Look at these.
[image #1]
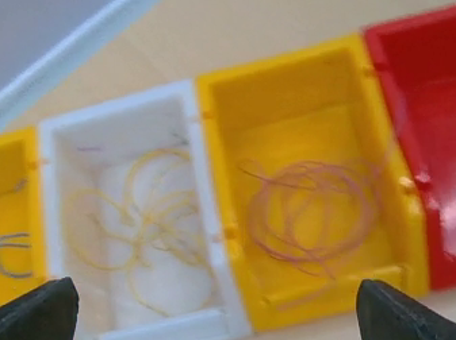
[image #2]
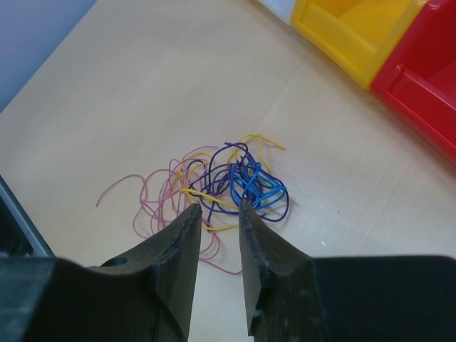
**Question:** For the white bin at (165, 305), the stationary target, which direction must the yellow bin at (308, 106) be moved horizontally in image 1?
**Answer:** Left

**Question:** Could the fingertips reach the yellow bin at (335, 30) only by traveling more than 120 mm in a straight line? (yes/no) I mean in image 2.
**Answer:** Yes

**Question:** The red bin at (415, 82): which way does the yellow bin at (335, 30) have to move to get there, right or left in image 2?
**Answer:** Right

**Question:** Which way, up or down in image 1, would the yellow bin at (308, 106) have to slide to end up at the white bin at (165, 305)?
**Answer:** Down

